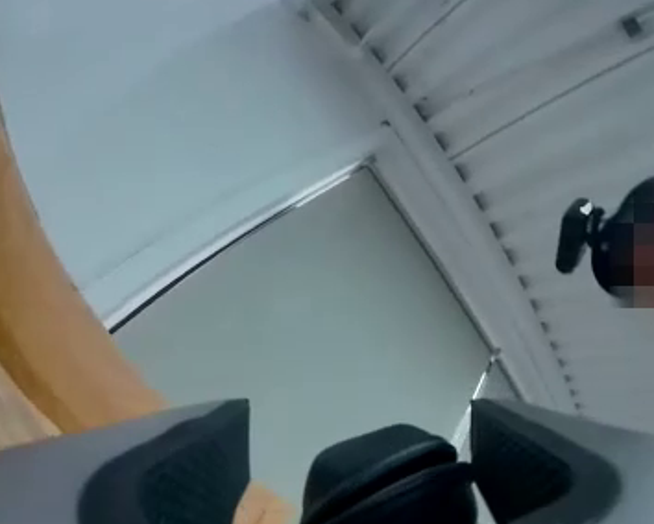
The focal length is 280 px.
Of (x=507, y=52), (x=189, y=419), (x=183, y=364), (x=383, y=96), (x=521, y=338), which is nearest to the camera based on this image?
(x=189, y=419)

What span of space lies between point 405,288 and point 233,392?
1.07 metres

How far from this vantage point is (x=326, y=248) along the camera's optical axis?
1.37 metres

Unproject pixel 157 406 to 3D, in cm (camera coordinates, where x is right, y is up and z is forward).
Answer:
(-46.8, -38.8, 66.0)

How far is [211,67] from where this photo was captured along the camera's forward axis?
1.07 m

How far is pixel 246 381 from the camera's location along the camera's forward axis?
1.01 metres

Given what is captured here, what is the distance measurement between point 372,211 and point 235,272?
875 mm

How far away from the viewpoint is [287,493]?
0.95m

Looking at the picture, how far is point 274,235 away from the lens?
1241 mm

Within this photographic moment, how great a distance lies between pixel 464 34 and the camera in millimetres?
1169

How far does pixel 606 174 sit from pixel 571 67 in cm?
61.5

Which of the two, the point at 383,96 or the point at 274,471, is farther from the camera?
the point at 383,96

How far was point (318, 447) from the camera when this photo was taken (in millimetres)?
1074

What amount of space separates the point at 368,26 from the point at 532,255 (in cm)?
191.9

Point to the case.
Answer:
(385, 495)

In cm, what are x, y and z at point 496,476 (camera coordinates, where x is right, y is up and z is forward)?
(4.7, -6.3, 5.9)

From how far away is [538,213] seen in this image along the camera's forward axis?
1.45 meters

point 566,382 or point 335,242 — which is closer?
point 335,242
